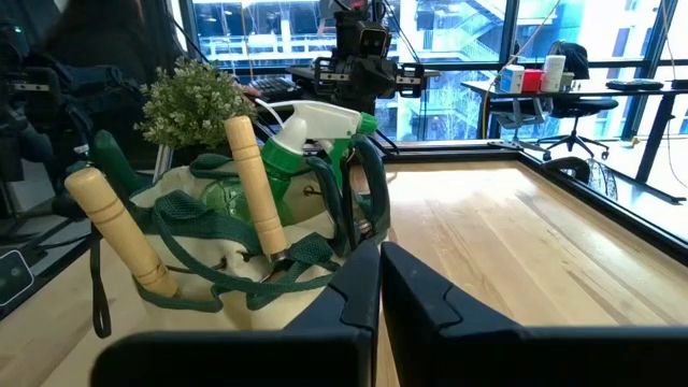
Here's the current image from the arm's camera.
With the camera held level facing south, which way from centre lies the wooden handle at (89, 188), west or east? East
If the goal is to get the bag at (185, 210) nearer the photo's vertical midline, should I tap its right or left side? Left
